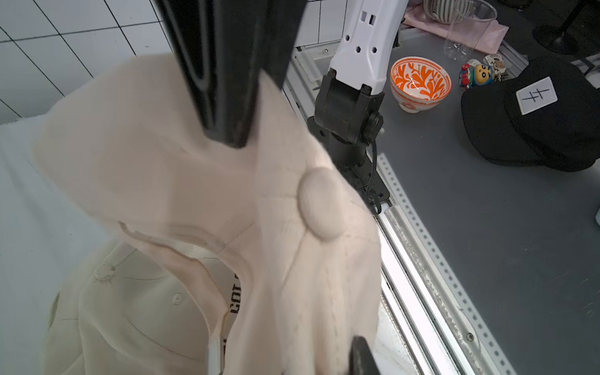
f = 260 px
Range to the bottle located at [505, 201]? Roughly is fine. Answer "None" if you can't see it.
None

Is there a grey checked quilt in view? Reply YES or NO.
NO

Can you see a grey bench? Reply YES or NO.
YES

